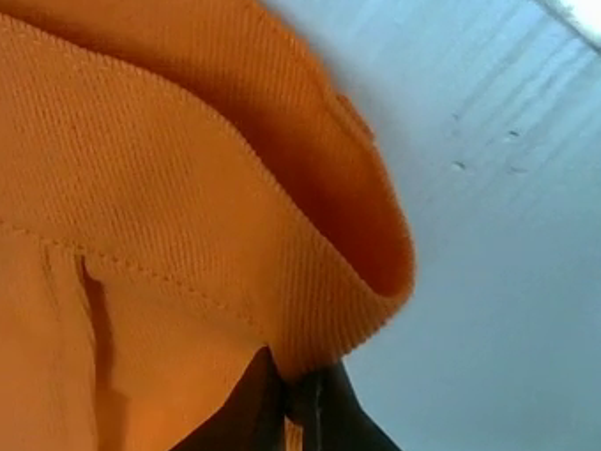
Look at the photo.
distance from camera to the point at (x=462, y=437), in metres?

0.185 metres.

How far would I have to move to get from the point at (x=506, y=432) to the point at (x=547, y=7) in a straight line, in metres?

0.110 metres.

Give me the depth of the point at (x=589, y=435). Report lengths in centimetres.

18.0 centimetres.

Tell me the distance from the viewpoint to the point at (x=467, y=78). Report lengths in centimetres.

13.5 centimetres.

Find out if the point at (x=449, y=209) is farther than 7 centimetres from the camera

Yes.

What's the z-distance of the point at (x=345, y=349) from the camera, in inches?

5.3 inches.

